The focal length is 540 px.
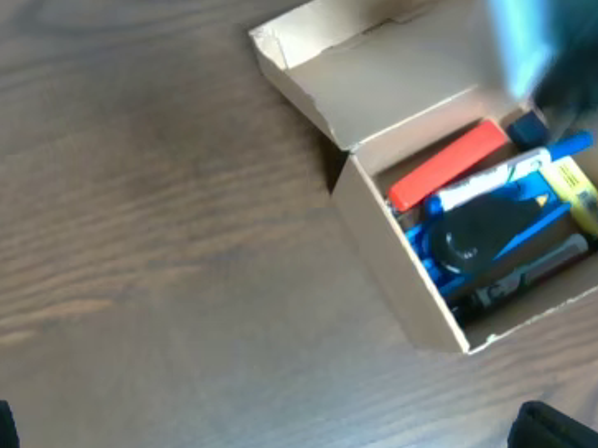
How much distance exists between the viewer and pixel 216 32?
450mm

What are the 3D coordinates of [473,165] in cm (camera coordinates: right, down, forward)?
(12.8, -4.3, 40.9)

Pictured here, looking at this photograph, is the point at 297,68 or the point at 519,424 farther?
the point at 297,68

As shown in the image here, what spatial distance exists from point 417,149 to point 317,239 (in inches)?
4.02

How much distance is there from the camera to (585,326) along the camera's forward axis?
416 millimetres

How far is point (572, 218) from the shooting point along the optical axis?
429mm

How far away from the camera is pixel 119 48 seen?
441mm

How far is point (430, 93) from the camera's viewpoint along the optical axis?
0.341 meters

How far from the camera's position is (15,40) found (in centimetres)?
43.6

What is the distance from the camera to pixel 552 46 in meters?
0.187

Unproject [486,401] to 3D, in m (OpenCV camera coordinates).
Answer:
(0.137, 0.130, 0.399)

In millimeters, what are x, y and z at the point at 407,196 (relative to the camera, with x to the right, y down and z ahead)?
(75, -19, 385)

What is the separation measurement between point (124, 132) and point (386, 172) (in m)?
0.211

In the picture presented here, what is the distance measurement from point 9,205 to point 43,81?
0.352 feet

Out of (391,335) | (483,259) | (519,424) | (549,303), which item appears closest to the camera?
(519,424)

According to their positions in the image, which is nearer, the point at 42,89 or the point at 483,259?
the point at 483,259

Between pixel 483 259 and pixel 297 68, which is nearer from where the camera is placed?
pixel 483 259

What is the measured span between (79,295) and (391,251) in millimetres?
233

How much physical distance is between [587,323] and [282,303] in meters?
0.230

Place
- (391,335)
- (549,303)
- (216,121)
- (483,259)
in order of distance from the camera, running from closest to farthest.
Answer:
1. (549,303)
2. (483,259)
3. (391,335)
4. (216,121)

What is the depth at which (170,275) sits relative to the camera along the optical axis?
0.402 meters

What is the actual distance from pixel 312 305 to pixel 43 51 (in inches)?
12.04

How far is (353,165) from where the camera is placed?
1.086 feet
